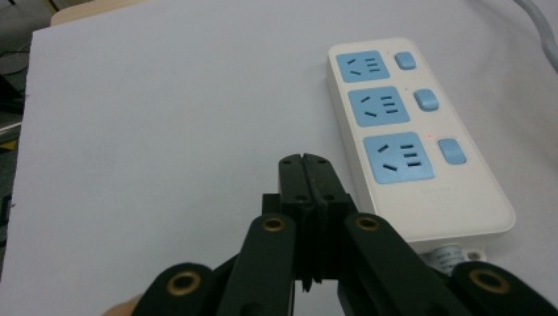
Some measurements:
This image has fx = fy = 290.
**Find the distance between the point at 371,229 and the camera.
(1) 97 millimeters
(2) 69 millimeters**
2

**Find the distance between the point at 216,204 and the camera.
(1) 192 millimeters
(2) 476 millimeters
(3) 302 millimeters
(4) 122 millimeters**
1

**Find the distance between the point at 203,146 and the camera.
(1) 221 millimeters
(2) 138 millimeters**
1

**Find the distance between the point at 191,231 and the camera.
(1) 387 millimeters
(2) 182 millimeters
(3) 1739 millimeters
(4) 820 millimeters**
2

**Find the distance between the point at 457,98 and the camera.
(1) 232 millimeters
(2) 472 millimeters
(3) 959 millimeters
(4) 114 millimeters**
1

